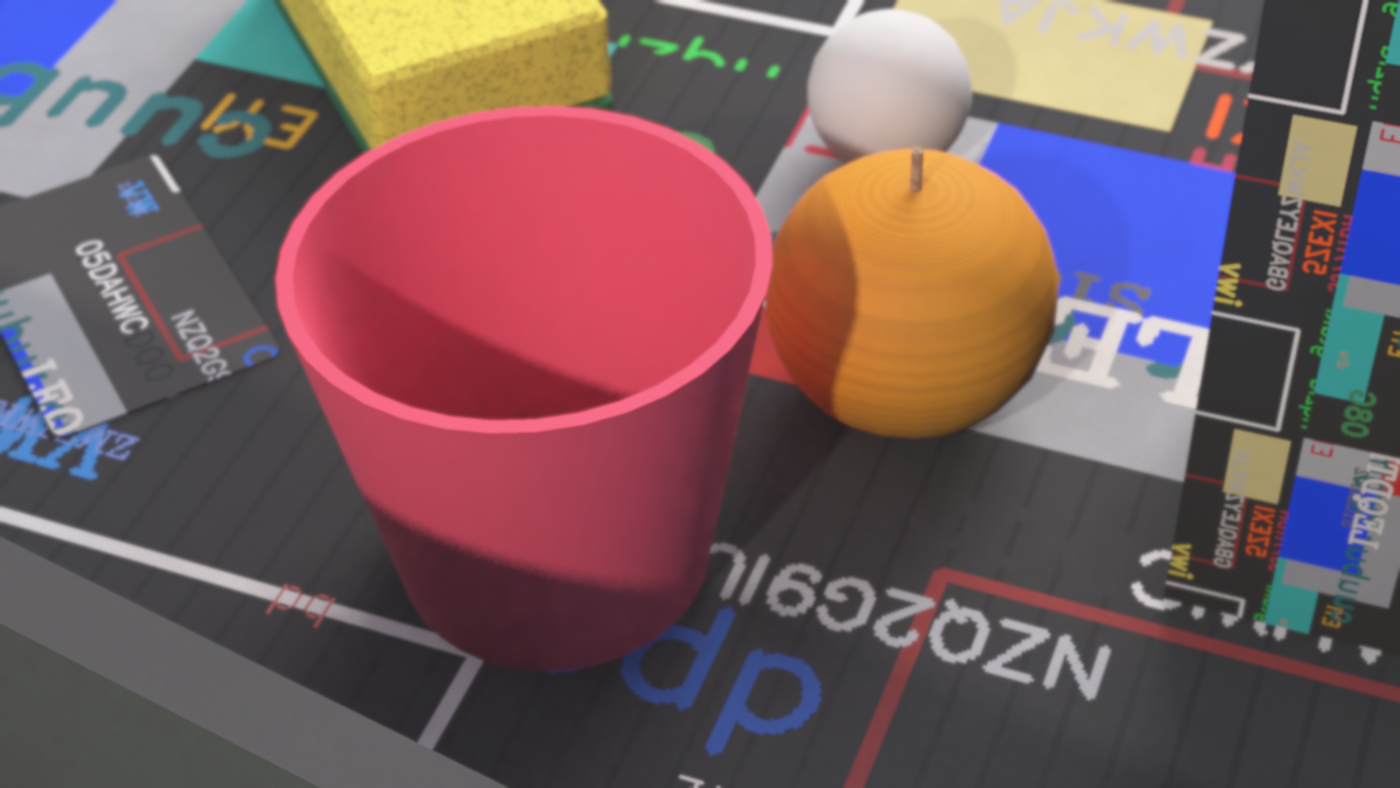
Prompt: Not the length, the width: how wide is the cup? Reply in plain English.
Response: Looks like 3.3 inches.

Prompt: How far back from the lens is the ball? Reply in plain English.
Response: It's 21.5 inches away.

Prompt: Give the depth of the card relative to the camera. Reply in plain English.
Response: Depth: 21.6 inches.

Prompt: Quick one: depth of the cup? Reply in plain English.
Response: Close to 19.3 inches.

